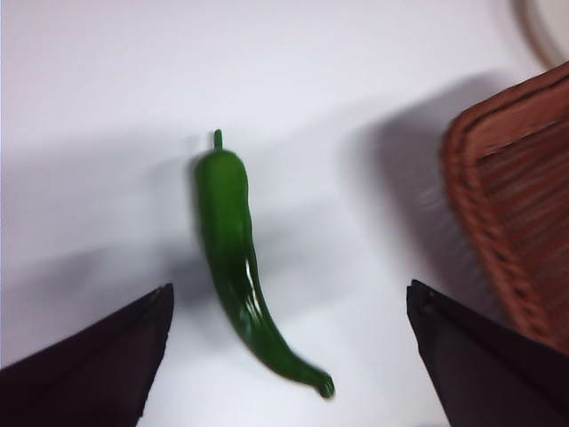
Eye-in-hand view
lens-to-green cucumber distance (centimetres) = 23.5
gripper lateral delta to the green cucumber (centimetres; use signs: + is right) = -2.9
